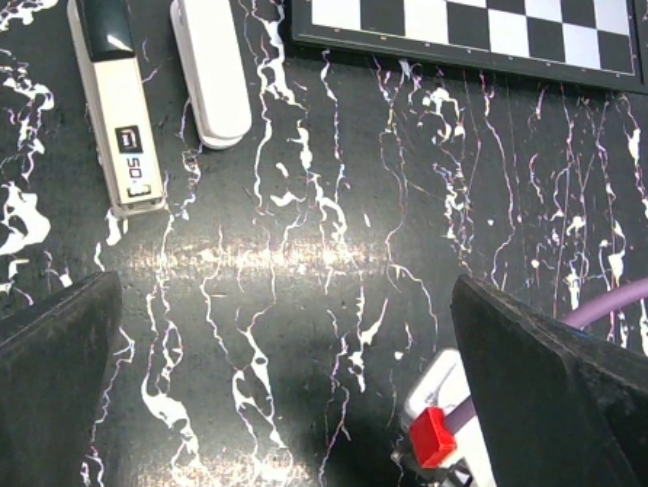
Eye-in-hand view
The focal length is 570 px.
hey which is further back, the spot at pixel (497, 322) or the stapler @ (116, 114) -> the stapler @ (116, 114)
hey which is further back, the spot at pixel (531, 372) or the spot at pixel (154, 313) -> the spot at pixel (154, 313)
hey which is further back, the spot at pixel (499, 92) or the spot at pixel (279, 404) -> the spot at pixel (499, 92)
hey which is further back, the spot at pixel (67, 12) or the spot at pixel (456, 262) -> the spot at pixel (456, 262)
how far apart the stapler @ (116, 114) and the spot at pixel (499, 92)
(in m) -> ~0.30 m
How far is the spot at pixel (456, 262) to the spot at pixel (279, 404), in m? -> ~0.16 m
